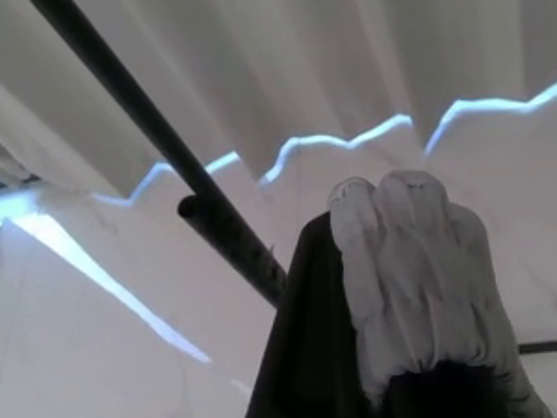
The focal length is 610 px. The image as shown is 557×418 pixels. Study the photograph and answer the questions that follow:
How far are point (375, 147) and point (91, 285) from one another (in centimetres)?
80.6

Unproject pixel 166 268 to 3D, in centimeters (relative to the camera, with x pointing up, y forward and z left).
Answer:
(-15.1, 151.7, 27.8)

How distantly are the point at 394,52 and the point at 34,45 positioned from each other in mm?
749

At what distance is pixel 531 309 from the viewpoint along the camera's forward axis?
1148mm

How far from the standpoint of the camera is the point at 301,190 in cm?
149.6

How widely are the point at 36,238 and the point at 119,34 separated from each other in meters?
0.743

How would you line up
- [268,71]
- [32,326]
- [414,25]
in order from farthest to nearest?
[32,326], [268,71], [414,25]

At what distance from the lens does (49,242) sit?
5.560 ft

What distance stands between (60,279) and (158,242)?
298 millimetres

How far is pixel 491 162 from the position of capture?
1339 millimetres

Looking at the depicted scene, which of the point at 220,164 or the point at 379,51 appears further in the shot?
the point at 220,164

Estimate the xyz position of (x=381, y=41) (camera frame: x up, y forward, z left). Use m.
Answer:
(0.335, 1.228, -0.210)

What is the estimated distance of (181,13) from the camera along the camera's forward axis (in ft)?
3.965

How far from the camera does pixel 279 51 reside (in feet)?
4.245

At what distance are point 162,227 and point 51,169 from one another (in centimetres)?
35.4

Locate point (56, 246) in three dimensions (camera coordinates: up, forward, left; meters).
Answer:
(-0.104, 1.676, 0.607)

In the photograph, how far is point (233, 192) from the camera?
1555mm

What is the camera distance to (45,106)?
1.416 m

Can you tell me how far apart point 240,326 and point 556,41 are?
906 millimetres

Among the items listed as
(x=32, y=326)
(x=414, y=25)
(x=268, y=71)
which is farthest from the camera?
(x=32, y=326)

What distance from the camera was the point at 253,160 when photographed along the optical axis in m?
1.524

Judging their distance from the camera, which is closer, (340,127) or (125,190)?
(340,127)

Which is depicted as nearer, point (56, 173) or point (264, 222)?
point (264, 222)
